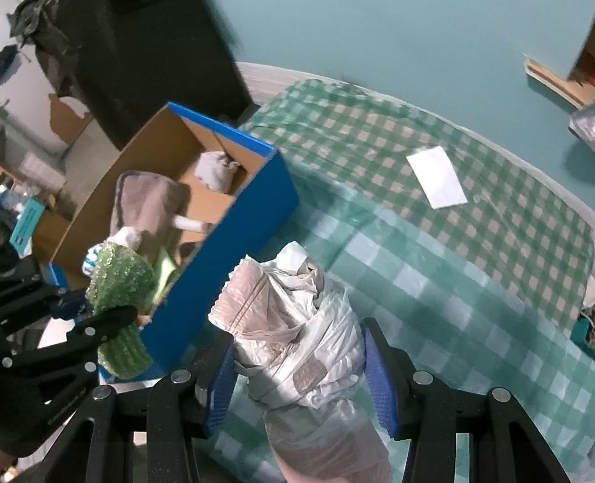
Guess how far the point at <323, 399> is from the lens. I need it in millimetres.
88
is the point at <315, 334> further away than 200 mm from cam
(yes/no)
no
From the camera, how far is the point at <428, 345> in millimetres?
271
Find out if the point at <494, 382> is farther than 95 mm from the camera
(yes/no)
yes
